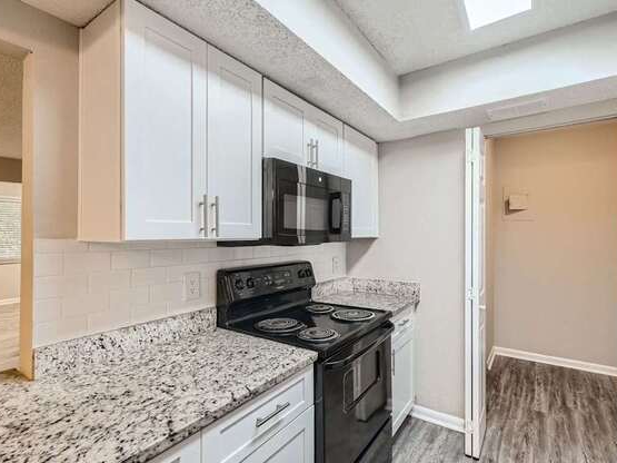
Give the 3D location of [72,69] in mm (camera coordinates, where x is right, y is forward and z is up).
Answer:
(-891, 1272, 611)

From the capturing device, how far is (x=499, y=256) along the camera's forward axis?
3.84 m

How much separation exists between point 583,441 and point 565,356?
1.53 m

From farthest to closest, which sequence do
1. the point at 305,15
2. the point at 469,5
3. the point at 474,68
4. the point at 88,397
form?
1. the point at 474,68
2. the point at 469,5
3. the point at 305,15
4. the point at 88,397

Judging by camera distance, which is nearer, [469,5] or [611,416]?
[469,5]

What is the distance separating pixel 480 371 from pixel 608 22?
2.02m

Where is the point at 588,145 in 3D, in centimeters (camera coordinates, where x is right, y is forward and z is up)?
(284, 336, 87)

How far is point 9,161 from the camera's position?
533cm

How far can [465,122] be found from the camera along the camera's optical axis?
2281mm

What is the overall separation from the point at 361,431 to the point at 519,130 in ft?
6.86

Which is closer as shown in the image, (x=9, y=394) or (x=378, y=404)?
(x=9, y=394)

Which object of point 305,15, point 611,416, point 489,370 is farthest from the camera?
point 489,370

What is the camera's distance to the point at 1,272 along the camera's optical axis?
556 cm

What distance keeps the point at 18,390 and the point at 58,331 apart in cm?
20

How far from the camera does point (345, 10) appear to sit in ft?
5.21

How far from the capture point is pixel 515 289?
147 inches

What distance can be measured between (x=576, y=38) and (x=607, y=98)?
0.45 metres

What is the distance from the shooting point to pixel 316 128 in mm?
1993

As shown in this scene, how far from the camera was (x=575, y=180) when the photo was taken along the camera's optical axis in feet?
11.3

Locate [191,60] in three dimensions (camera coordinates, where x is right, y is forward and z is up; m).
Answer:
(-0.45, 1.30, 0.66)

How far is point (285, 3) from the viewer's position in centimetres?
125

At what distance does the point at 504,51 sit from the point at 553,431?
8.37ft

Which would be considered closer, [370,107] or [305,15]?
[305,15]
